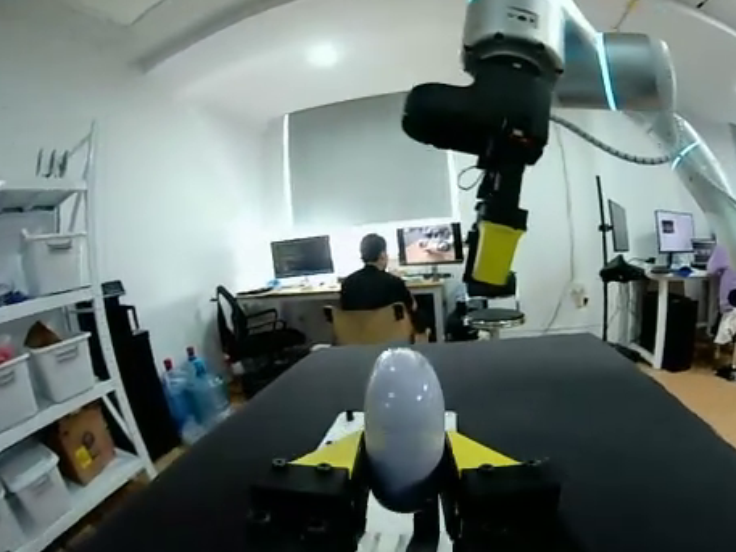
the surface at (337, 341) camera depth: 1868 mm.
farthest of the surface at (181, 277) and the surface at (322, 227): The surface at (322, 227).
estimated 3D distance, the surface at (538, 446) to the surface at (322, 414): 299 mm.
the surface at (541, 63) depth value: 213 mm.
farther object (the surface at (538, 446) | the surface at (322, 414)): The surface at (322, 414).
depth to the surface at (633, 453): 237 mm.
